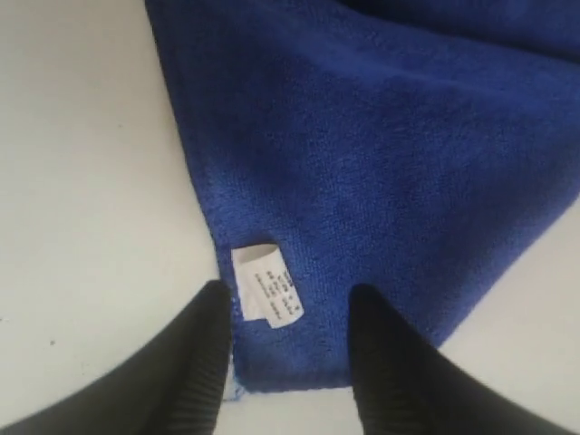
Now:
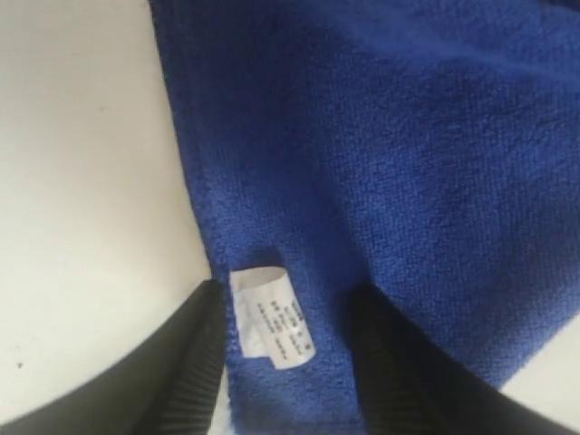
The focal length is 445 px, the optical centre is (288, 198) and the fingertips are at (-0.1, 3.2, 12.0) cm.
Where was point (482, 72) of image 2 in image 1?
[417, 87]
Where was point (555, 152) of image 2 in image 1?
[478, 145]
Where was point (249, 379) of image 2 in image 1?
[249, 338]
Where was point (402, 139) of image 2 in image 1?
[362, 139]
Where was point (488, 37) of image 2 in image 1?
[412, 63]
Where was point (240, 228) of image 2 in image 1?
[238, 215]
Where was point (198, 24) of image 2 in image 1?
[195, 53]
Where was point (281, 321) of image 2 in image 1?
[275, 287]
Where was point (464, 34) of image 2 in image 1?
[394, 62]
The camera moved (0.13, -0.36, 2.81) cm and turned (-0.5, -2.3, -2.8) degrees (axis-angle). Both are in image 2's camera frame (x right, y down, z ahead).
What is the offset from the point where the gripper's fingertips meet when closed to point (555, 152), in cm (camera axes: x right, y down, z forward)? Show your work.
In image 1: (478, 145)
Lens distortion: small
With the camera's turn undone = (478, 145) rotated by (0.5, 2.3, 2.8) degrees = (502, 150)
Parallax in x = 502 − 555 = -53 px
Pixels from centre = 502 − 288 = 214 px
Depth = (focal length × move right − pixels from centre × move ahead) ÷ parallax = (445 × 0.13 − 214 × 2.81) ÷ (-53) = (57.85 − 601.34) ÷ (-53) = -543.49 ÷ (-53) = 10.3 cm
Right of the camera = (x − centre x) × depth ÷ focal length = (555 − 288) × 10.3 ÷ 445 = 6.2 cm
Down from the camera = (y − centre y) × depth ÷ focal length = (152 − 198) × 10.3 ÷ 445 = -1.1 cm
Offset = (right, down, depth) − fingertips = (6.2, -1.1, 10.3) − (-0.1, 3.2, 12.0) = (6.3, -4.3, -1.7) cm
Would closing now pinch that exact spot? no
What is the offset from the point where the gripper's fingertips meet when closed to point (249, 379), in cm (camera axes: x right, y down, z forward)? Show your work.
In image 1: (249, 338)
Lens distortion: small
With the camera's turn undone = (249, 338) rotated by (0.5, 2.3, 2.8) degrees = (260, 332)
Parallax in y = 332 − 379 = -47 px
Pixels from centre = 332 − 198 = 134 px
Depth = (focal length × move down − pixels from centre × move ahead) ÷ parallax = (445 × (-0.36) − 134 × 2.81) ÷ (-47) = (-160.2 − 376.54) ÷ (-47) = -536.74 ÷ (-47) = 11.4 cm
Right of the camera = (x − centre x) × depth ÷ focal length = (249 − 288) × 11.4 ÷ 445 = -1.0 cm
Down from the camera = (y − centre y) × depth ÷ focal length = (379 − 198) × 11.4 ÷ 445 = 4.6 cm
Offset = (right, down, depth) − fingertips = (-1.0, 4.6, 11.4) − (-0.1, 3.2, 12.0) = (-0.9, 1.4, -0.6) cm
Would closing now pinch that exact spot? maybe
